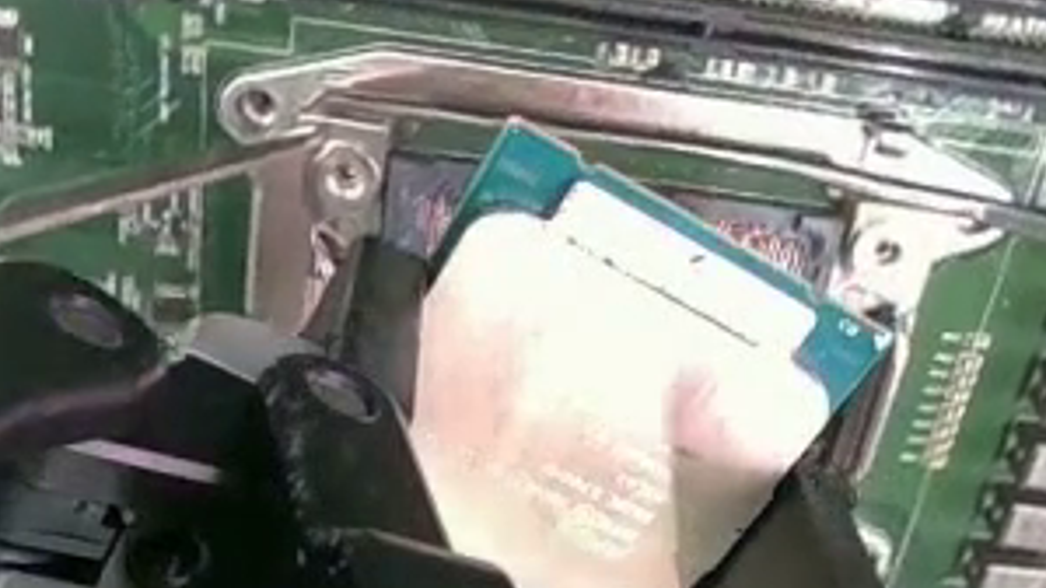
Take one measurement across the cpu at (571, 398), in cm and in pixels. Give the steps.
Actual size ≈ 4.1 cm
Opposite edges: (422, 309), (758, 510)
Size in the image = √((758 - 422)² + (510 - 309)²) = 392 px
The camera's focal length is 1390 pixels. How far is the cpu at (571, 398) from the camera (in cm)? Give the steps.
Distance from the camera = focal length × actual size / size in the image = 1390 × 4.1 / 392 = 14.5 cm
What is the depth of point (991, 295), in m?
0.187
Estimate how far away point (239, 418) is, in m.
0.116
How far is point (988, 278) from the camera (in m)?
0.186
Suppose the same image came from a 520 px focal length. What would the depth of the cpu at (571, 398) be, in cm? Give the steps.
Distance from the camera = focal length × actual size / size in the image = 520 × 4.1 / 392 = 5.4 cm
